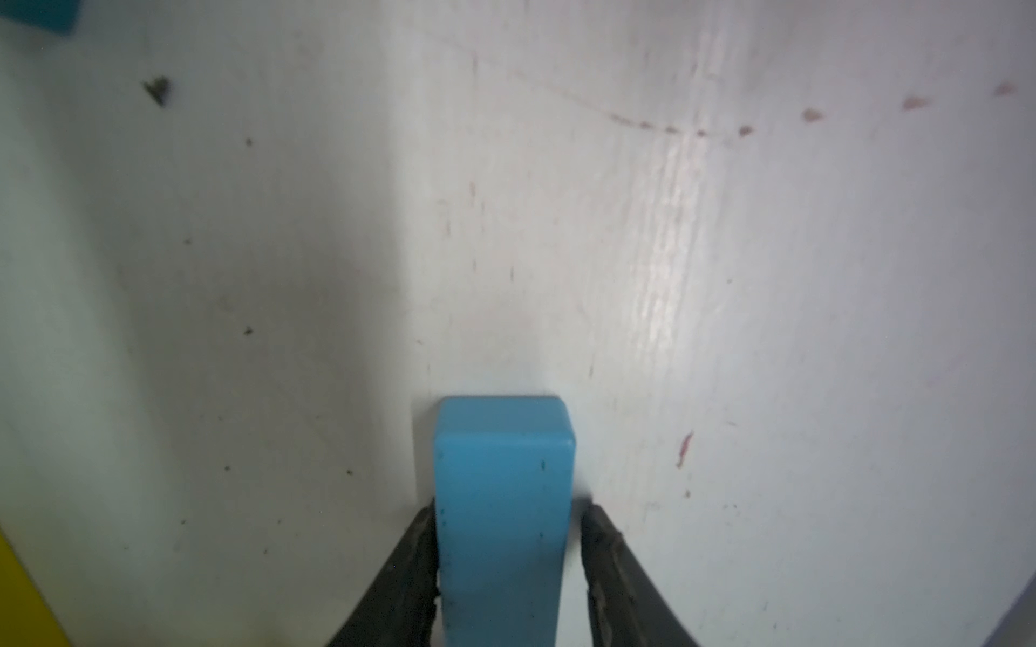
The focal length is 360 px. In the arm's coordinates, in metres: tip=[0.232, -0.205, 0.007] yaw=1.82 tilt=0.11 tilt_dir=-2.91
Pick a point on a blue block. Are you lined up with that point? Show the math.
Blue block: at (504, 493)
Spot straight below the gripper: (512, 524)
Error right in the picture ≈ -0.001 m
Error up in the picture ≈ 0.023 m
Picture right, in the arm's axes = (cos(yaw), sin(yaw)) = (cos(1.82), sin(1.82)) = (-0.247, 0.969)
Picture up, in the arm's axes = (-sin(yaw), cos(yaw)) = (-0.969, -0.247)
Move = error right × picture right + error up × picture up = -0.001 × (-0.247, 0.969) + 0.023 × (-0.969, -0.247) = (-0.022, -0.007) m
Target = tip + move = (0.232, -0.205) + (-0.022, -0.007) = (0.210, -0.212) m
Length of the move = √((-0.022)² + (-0.007)²) = 0.023 m
Lined up (within 0.02 m)? 0.023 ≥ 0.02, so no
